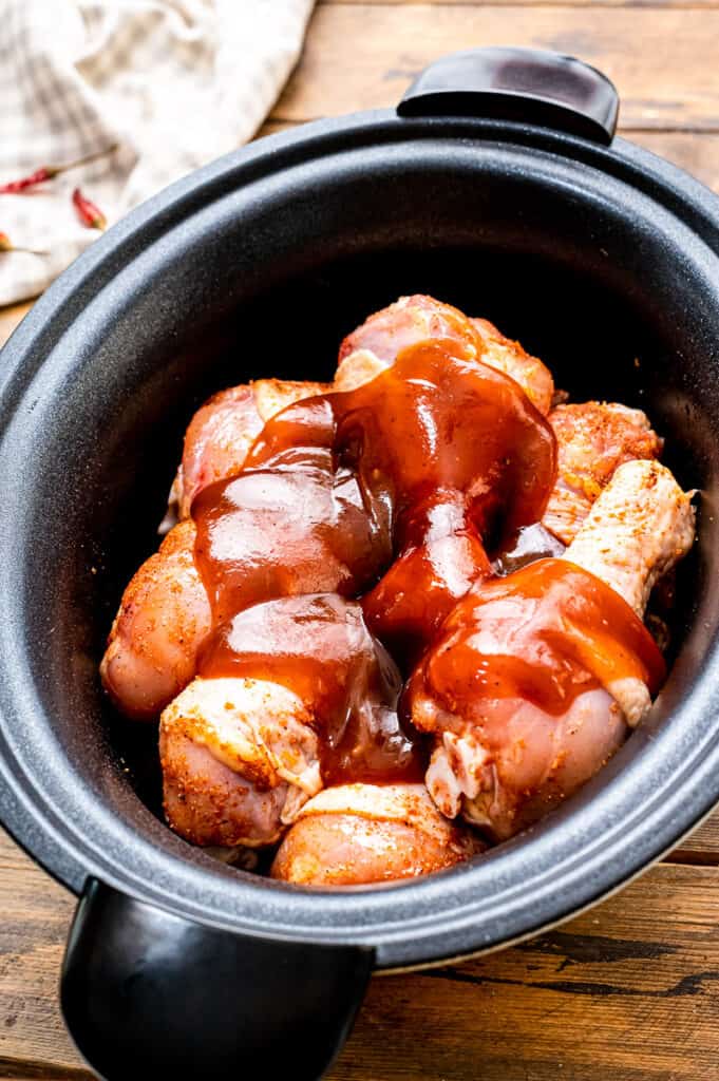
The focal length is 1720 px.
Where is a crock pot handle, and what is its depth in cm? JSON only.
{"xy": [518, 90], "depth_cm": 71.3}
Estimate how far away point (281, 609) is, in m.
0.651
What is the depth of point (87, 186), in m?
0.923
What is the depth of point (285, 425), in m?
0.699
